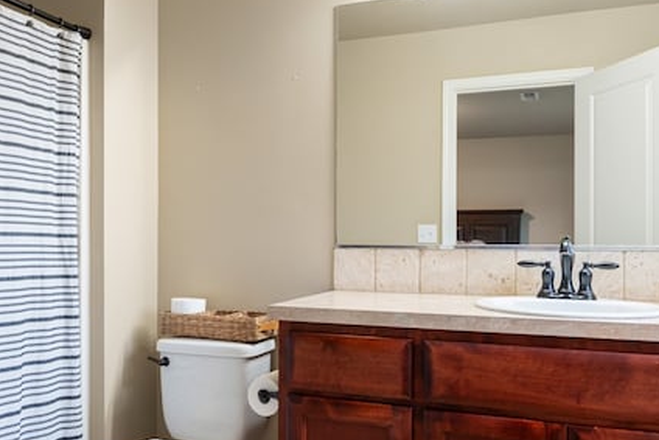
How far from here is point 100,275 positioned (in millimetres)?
2200

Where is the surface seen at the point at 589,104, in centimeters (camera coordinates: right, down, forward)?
(82, -36, 199)

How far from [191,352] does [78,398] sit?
46cm

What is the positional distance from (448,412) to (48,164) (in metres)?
1.53

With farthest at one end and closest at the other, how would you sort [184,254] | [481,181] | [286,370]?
[184,254], [481,181], [286,370]

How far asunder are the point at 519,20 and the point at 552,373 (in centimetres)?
120

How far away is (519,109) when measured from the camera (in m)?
2.05

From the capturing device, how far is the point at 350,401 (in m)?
1.60

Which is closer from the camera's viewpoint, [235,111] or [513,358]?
[513,358]

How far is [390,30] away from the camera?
2194mm

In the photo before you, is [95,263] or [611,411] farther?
[95,263]

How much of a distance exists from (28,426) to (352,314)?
1.20 m

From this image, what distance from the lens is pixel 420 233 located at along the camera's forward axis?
2.14 metres

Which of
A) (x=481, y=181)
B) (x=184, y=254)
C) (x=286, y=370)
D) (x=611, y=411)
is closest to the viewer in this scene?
(x=611, y=411)

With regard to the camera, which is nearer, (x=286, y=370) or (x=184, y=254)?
(x=286, y=370)

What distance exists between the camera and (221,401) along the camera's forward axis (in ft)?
6.85

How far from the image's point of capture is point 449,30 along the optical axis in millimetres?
2130

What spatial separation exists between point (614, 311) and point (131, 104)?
6.02 feet

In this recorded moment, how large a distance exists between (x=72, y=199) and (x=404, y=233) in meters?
1.19

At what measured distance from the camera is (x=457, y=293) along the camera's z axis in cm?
208

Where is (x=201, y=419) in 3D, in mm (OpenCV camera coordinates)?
(-453, 702, 2099)

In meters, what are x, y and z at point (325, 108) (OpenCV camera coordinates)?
(-0.02, -0.41, 2.27)

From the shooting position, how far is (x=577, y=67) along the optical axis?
79.0 inches
